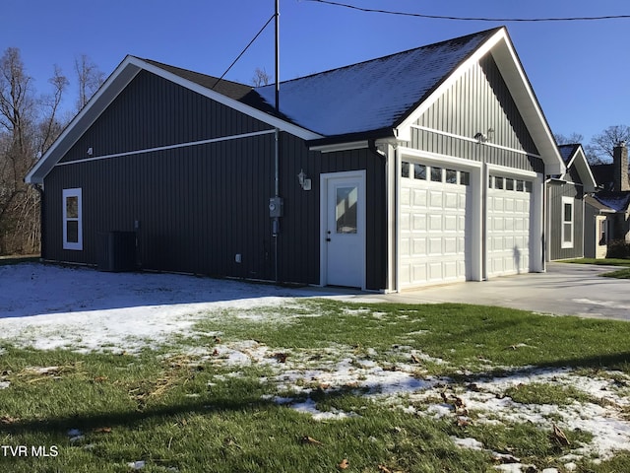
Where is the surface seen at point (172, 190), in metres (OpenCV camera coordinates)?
(-3.50, -1.12, 13.38)

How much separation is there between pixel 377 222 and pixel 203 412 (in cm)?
633

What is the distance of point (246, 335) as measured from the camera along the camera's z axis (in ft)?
19.2

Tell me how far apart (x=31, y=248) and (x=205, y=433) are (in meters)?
24.6

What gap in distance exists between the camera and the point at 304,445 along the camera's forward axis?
10.00ft

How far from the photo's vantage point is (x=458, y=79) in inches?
437

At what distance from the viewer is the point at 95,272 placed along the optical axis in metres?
13.3

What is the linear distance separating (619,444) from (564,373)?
1408 mm

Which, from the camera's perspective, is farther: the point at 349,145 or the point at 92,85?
the point at 92,85

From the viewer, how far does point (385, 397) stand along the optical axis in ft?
12.7

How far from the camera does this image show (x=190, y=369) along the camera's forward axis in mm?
4555

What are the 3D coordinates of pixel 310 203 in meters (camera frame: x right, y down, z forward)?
(-0.08, -0.63, 10.34)

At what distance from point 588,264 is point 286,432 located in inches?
665

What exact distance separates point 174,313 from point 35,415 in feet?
12.3

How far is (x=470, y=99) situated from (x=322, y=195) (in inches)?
163

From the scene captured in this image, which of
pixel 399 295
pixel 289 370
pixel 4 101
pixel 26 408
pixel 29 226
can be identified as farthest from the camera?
pixel 4 101

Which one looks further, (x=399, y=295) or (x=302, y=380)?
(x=399, y=295)

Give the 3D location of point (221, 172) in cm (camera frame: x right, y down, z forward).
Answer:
(-208, -142, 1216)

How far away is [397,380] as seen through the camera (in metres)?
4.27

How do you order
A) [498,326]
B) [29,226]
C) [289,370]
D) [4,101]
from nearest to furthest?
[289,370], [498,326], [29,226], [4,101]

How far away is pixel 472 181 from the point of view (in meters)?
12.0

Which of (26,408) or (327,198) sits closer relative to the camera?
(26,408)

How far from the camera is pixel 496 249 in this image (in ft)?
42.0
